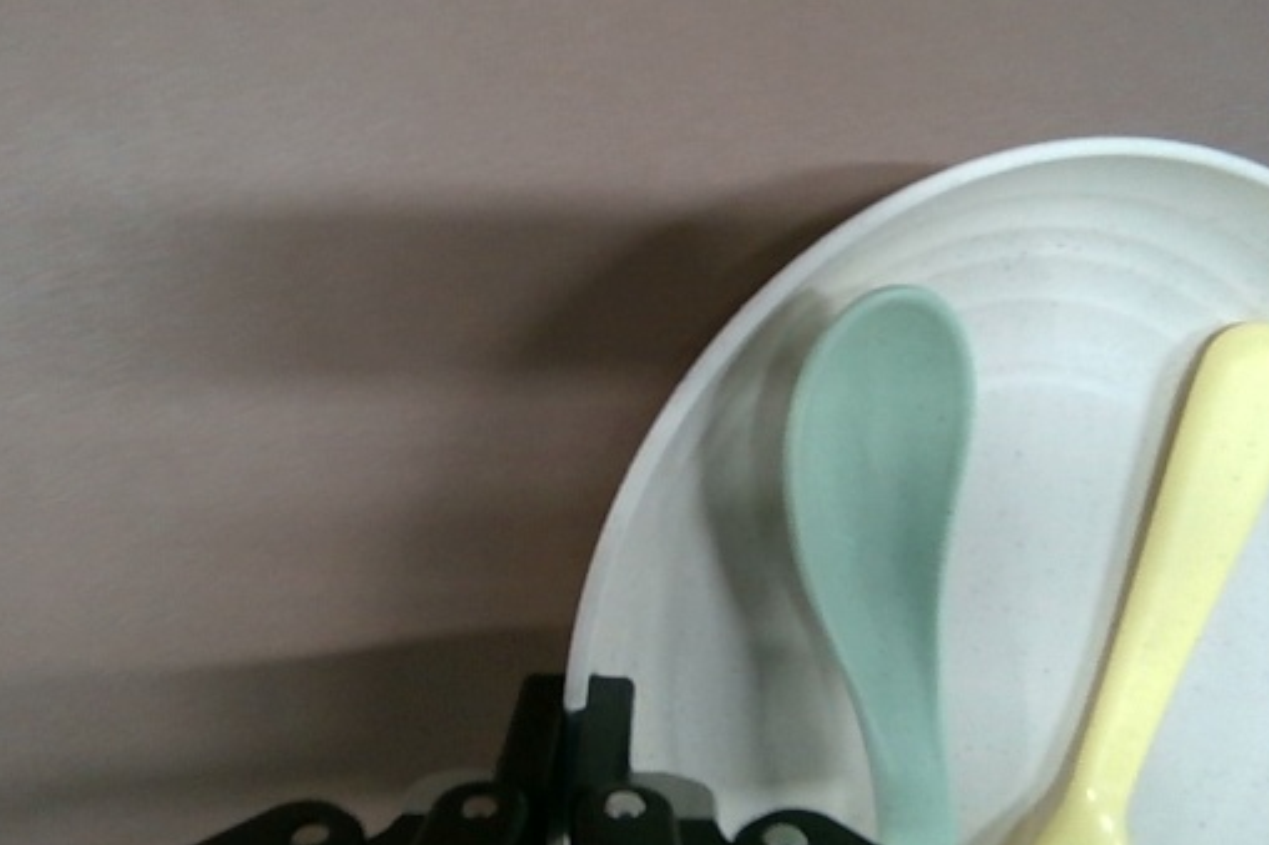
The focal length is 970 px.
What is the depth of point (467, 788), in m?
0.121
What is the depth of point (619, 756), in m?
0.135
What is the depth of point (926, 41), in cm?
18.3
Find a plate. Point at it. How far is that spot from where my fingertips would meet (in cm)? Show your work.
Where the fingertips would meet: pixel (575, 769), depth ≈ 16.4 cm
Plate: pixel (1090, 257), depth ≈ 18.1 cm
Ahead = object depth - fingertip depth = 18.1 - 16.4 = 1.7 cm
Right of the fingertips ≈ 9.6 cm
Down from the fingertips ≈ -9.0 cm
Total distance = sqrt(ahead^2 + right^2 + down^2) = sqrt(1.7^2 + 9.6^2 + (-9.0)^2) = 13.3 cm
